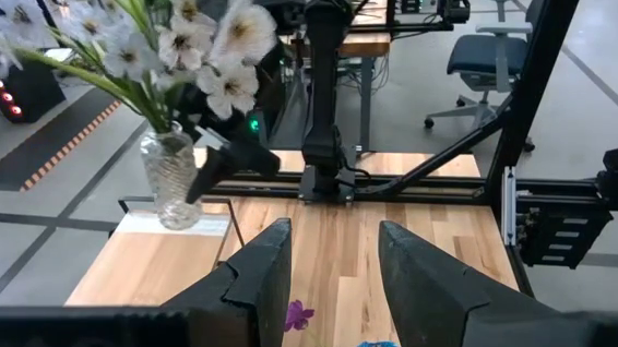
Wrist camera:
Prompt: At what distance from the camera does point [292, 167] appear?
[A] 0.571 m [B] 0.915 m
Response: B

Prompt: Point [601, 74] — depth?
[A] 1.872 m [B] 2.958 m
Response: B

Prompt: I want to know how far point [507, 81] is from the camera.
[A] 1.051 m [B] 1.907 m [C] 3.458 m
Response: B

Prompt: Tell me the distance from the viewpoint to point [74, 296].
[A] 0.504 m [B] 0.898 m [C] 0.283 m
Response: A

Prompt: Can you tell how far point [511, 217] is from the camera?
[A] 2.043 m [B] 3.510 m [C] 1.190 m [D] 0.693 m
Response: D

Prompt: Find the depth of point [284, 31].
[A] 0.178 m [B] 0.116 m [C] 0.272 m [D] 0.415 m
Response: D

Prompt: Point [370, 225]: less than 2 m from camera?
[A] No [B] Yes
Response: B

